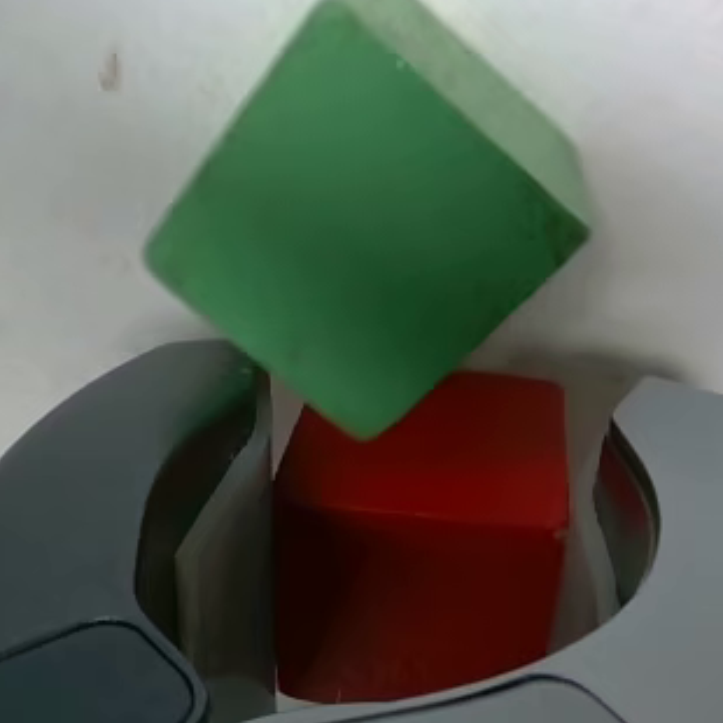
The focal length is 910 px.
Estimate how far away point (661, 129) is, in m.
0.12
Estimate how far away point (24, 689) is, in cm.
7.2
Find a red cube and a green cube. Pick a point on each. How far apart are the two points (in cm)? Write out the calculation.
Red cube: at (451, 598), depth: about 11.4 cm
Green cube: at (337, 236), depth: about 10.0 cm
Gap across the image: about 4.4 cm
Depth gap = 11.4 - 10.0 = 1.4 cm
Straight-line distance = sqrt(gap across the image^2 + depth gap^2) = sqrt(4.4^2 + 1.4^2) = 4.6 cm
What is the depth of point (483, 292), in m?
0.10
